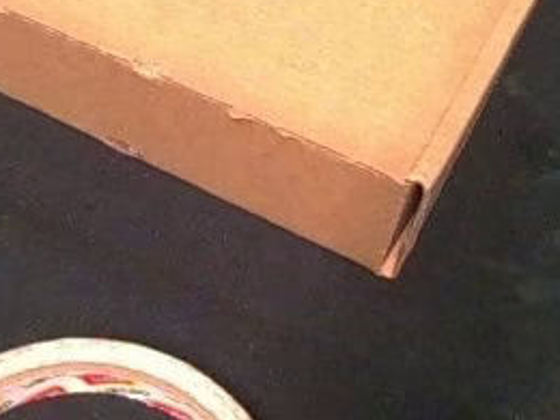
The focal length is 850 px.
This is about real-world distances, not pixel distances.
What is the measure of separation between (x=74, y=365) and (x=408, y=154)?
106 mm

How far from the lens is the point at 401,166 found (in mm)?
232

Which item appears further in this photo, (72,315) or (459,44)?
(459,44)

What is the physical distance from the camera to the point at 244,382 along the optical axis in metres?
0.195

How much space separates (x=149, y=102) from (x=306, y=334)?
0.068 metres

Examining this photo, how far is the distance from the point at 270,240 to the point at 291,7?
84 mm

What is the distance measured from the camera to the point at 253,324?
0.203 meters

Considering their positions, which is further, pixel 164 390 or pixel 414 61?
pixel 414 61

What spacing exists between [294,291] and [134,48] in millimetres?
92

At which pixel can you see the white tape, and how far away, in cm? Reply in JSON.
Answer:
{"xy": [70, 358], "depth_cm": 19.0}

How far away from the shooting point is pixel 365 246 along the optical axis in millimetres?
207

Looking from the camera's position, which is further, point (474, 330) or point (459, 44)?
point (459, 44)

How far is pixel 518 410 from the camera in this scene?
19.5cm

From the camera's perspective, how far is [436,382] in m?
0.198

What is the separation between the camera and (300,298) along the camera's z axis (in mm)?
208

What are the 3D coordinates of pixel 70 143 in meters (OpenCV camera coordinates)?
(-0.058, -0.018, 0.230)

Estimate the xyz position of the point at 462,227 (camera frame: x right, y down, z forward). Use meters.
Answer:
(0.047, 0.005, 0.222)

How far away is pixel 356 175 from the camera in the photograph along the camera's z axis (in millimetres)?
187
